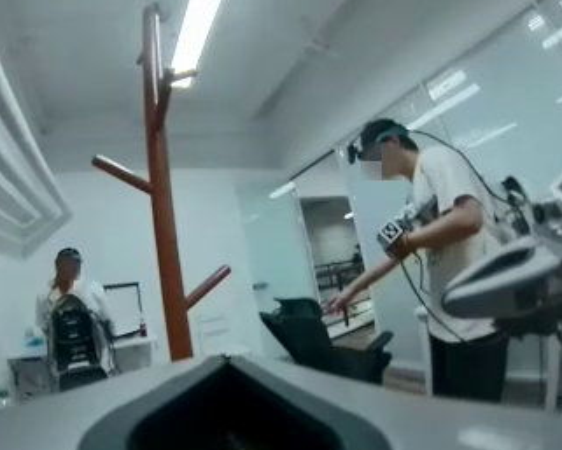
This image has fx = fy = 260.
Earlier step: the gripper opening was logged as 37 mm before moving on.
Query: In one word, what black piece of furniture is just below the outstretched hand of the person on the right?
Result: Chair
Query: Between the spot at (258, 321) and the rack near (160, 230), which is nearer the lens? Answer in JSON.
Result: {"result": "rack near (160, 230)"}
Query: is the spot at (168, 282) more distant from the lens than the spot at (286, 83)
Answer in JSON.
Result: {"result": false}
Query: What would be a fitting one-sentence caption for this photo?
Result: Two people work in a bright white room with a wooden coat stand in front.
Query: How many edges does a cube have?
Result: 12 edges
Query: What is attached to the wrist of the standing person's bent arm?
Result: A small box with a black-and-white marker pattern is on the wrist.
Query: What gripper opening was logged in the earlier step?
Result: 37 mm
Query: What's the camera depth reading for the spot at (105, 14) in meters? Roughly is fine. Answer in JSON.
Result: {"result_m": 1.5}
